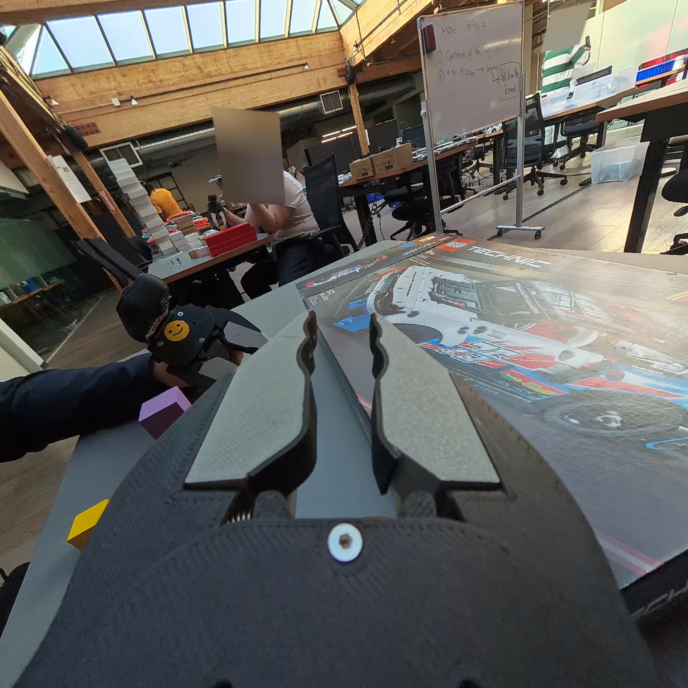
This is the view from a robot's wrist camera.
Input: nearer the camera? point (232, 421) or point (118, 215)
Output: Comparing how far point (232, 421) and point (118, 215) are from the camera, the nearer is point (232, 421).
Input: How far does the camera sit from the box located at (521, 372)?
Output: The box located at (521, 372) sits 18 cm from the camera.
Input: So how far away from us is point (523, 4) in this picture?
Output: Point (523, 4) is at a depth of 184 cm.
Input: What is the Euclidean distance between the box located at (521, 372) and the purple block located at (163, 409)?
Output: In the real scene, the box located at (521, 372) and the purple block located at (163, 409) are separated by 23 cm, point to point.
